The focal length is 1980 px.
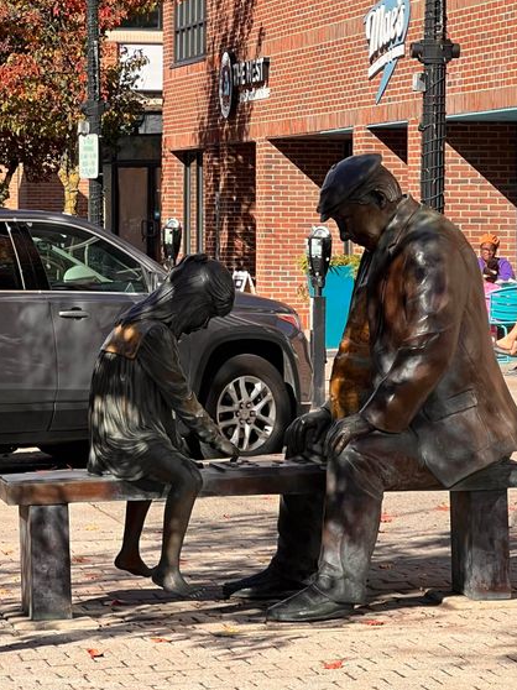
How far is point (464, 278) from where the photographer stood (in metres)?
7.81

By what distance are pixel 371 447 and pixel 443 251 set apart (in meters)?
0.82

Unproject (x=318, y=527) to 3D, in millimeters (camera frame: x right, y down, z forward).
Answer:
(254, 772, 8371)

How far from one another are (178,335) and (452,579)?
1.58 metres

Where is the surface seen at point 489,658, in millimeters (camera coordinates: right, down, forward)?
(839, 1140, 7186)

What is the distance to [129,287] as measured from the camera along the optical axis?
1278 cm

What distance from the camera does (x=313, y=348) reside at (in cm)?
1552

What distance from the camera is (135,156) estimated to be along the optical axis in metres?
46.0

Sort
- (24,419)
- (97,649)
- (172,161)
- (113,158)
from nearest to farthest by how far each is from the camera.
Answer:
(97,649) → (24,419) → (172,161) → (113,158)

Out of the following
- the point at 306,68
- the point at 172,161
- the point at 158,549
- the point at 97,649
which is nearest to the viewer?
the point at 97,649

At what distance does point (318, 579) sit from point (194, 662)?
85 centimetres

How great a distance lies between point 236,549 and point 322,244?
5.72 metres

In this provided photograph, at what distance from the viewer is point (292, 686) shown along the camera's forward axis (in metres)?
6.76

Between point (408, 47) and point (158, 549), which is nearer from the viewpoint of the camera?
point (158, 549)

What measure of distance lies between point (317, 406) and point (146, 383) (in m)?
7.61

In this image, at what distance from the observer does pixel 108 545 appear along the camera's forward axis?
32.2 ft

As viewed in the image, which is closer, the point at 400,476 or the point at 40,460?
the point at 400,476

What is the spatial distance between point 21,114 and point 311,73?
18.5 feet

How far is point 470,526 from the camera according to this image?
26.8 ft

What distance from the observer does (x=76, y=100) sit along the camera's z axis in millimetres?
29415

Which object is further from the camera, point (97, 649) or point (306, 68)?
point (306, 68)

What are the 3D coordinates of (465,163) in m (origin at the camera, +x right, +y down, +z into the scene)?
(2.38, -2.08, 22.66)

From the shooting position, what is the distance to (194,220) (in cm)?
3418
